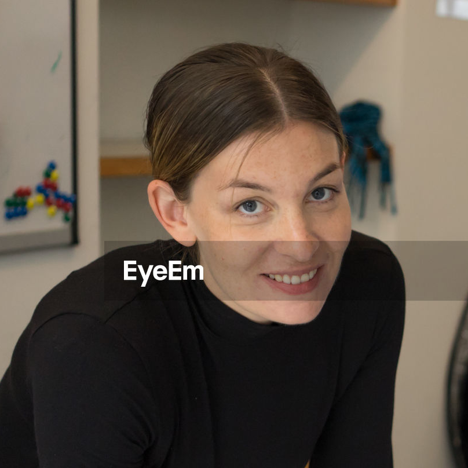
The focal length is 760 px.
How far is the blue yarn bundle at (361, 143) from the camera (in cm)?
182.7
